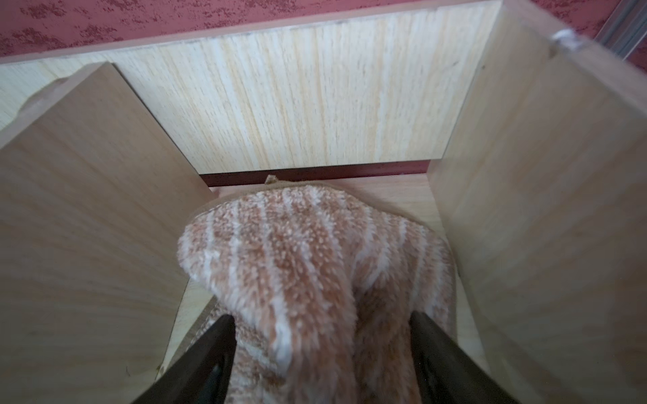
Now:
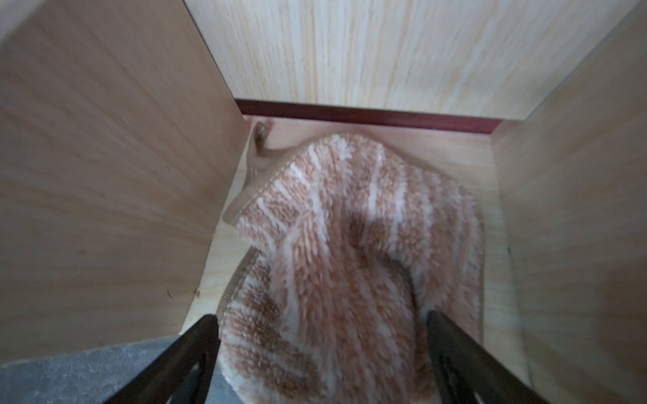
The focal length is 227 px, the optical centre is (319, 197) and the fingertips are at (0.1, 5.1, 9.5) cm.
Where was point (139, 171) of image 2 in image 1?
[100, 249]
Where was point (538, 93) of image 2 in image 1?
[442, 137]
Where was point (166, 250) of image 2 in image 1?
[126, 324]
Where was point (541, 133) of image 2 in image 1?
[453, 166]
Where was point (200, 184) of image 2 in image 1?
[164, 254]
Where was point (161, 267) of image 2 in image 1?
[119, 343]
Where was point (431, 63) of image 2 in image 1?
[351, 127]
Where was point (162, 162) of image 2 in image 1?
[124, 238]
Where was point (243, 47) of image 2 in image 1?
[200, 134]
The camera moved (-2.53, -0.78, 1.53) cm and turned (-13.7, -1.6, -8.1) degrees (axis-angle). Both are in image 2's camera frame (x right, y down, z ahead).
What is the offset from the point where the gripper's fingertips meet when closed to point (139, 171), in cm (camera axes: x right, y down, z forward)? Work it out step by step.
Same point in image 1: (100, 249)
Lens distortion: small
Corrected for the turn = (100, 249) rotated by (13.7, 1.6, 8.1) degrees = (113, 164)
Shift in x = 113 - 139 = -26 px
Pixels from centre = 113 - 319 = -206 px
Depth = (focal length * move right - pixels from centre * move ahead) / shift = (227 * (-2.53) - (-206) * 1.53) / (-26) = (-574.31 - (-315.18)) / (-26) = -259.13 / (-26) = 10.0 cm
Right of the camera = (x - centre x) * depth / focal length = (139 - 319) * 10.0 / 227 = -7.9 cm
Down from the camera = (y - centre y) * depth / focal length = (171 - 197) * 10.0 / 227 = -1.1 cm
Offset = (right, down, depth) - fingertips = (-7.9, -1.1, 10.0) - (0.1, 5.1, 9.5) = (-8.0, -6.2, 0.5) cm
Between the fingers? no
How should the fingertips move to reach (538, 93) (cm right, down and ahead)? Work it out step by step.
Same point in image 1: (442, 137)
Lens distortion: small
Corrected for the turn = (442, 137) rotated by (13.7, 1.6, 8.1) degrees = (474, 94)
Shift in x = 474 - 538 = -64 px
Pixels from centre = 474 - 319 = 155 px
Depth = (focal length * move right - pixels from centre * move ahead) / shift = (227 * (-2.53) - 155 * 1.53) / (-64) = (-574.31 - 237.15) / (-64) = -811.46 / (-64) = 12.7 cm
Right of the camera ≈ 12.3 cm
Down from the camera ≈ -5.4 cm
Offset = (right, down, depth) - fingertips = (12.3, -5.4, 12.7) - (0.1, 5.1, 9.5) = (12.2, -10.5, 3.2) cm
Between the fingers? no
